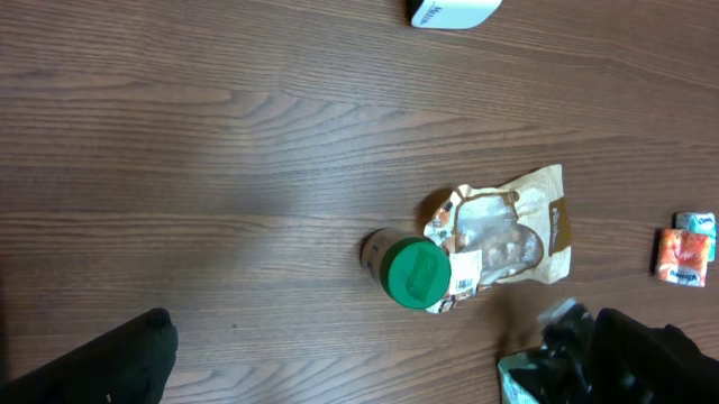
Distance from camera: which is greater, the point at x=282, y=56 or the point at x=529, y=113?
The point at x=529, y=113
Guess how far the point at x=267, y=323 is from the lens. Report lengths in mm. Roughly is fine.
Approximately 385 mm
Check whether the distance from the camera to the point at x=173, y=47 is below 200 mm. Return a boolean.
False
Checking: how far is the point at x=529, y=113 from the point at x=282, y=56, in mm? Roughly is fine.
Approximately 310 mm
